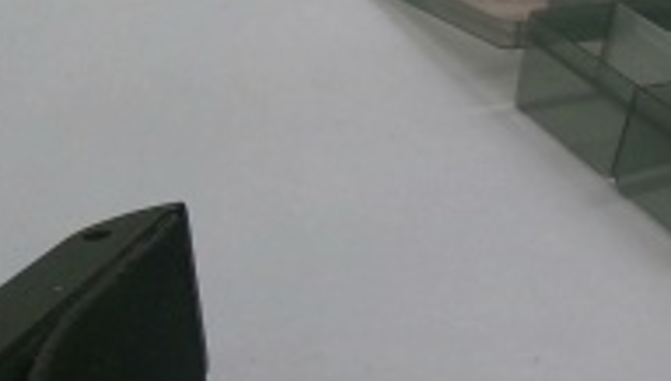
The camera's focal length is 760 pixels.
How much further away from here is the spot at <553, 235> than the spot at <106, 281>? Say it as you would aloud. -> seventeen centimetres
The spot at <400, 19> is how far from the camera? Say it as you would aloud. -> thirty-eight centimetres
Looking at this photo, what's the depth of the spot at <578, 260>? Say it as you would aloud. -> twenty-three centimetres
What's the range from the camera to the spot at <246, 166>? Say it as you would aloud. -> twenty-seven centimetres
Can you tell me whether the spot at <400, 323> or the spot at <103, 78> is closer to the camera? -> the spot at <400, 323>
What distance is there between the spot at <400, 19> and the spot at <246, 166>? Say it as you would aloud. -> fifteen centimetres
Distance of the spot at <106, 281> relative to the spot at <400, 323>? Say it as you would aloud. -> fourteen centimetres
